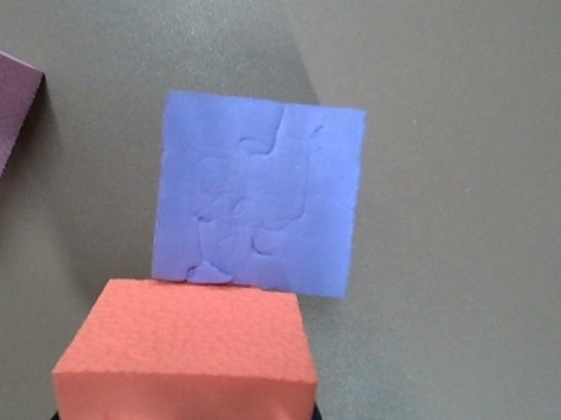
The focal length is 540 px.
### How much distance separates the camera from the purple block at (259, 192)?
approx. 0.168 meters

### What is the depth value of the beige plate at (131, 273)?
I'd need a view that shows the beige plate, and this one doesn't.

